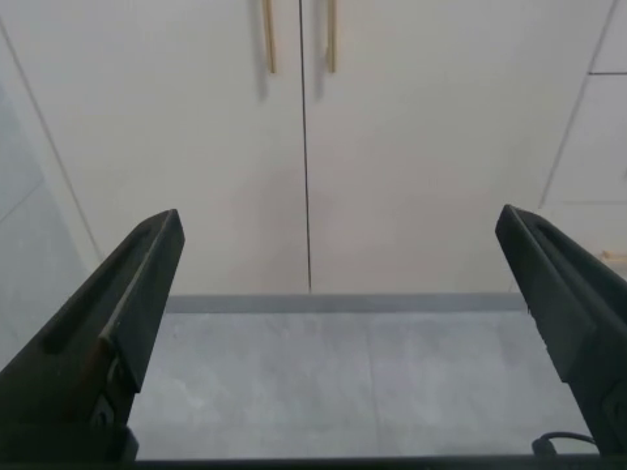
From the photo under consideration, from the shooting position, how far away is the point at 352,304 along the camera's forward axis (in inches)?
39.00

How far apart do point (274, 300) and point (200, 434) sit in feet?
1.059

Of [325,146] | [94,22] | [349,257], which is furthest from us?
[349,257]

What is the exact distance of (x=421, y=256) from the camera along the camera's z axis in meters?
0.831

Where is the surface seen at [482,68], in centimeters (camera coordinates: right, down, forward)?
(24.3, -23.9, 60.5)

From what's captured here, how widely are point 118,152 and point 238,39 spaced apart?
10.71 inches

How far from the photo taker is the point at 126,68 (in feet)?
1.965

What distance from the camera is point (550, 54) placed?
1.950ft

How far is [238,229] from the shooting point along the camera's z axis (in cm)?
78.3

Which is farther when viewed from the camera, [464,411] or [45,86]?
[464,411]

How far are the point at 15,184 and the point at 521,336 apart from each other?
1.017m

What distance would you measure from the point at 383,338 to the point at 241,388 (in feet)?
1.075

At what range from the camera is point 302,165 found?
700 mm

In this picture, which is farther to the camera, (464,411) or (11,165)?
(464,411)

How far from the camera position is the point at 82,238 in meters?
0.787

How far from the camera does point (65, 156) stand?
2.235 ft

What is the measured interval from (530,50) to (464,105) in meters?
0.111

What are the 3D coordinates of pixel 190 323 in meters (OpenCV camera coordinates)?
(-0.289, 0.207, 0.983)

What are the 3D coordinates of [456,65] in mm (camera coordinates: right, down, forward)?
(205, -242, 603)

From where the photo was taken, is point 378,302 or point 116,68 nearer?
point 116,68

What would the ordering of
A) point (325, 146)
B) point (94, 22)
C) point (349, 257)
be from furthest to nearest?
point (349, 257) > point (325, 146) > point (94, 22)

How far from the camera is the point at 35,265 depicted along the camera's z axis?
680 mm

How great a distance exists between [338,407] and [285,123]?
550 mm
